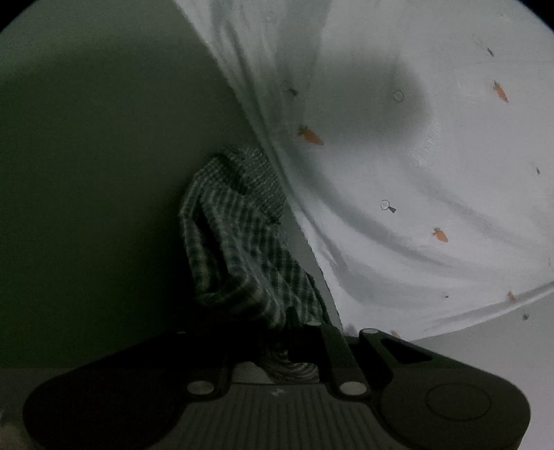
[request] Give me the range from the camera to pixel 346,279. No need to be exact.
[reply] That's 85cm.
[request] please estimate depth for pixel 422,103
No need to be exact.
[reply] Roughly 45cm.
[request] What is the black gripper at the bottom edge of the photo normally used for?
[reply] It is normally used for grasping and holding objects.
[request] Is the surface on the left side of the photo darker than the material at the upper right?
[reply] Yes, the surface on the left is darker than the material at the upper right.
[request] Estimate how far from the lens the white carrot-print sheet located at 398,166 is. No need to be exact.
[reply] Depth: 57cm.
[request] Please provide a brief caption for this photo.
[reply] Checked cloth beside white carrot-print fabric
